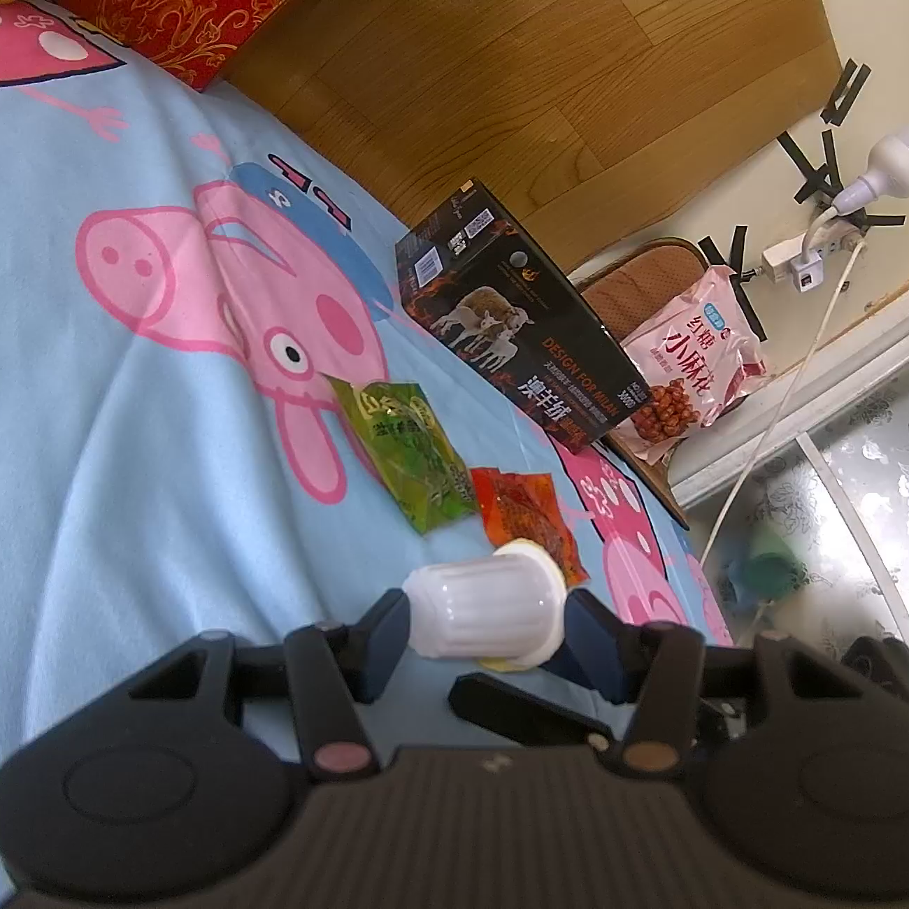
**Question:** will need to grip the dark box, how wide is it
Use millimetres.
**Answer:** 84 mm

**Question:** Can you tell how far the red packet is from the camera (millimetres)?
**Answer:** 252 mm

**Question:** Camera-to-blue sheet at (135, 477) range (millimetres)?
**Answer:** 105 mm

